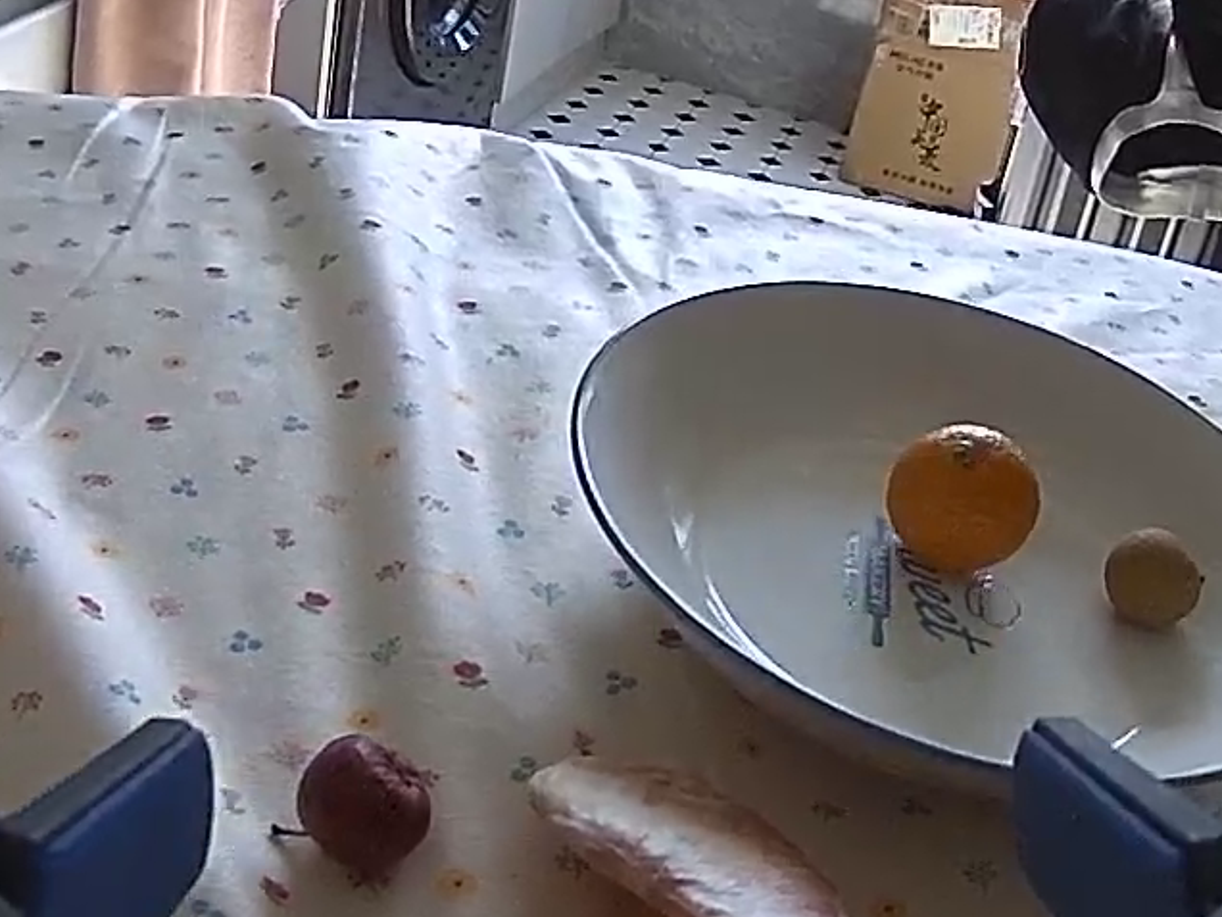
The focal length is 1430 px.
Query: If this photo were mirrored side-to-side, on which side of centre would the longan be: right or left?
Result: left
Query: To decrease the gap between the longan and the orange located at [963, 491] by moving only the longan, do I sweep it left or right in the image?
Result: left
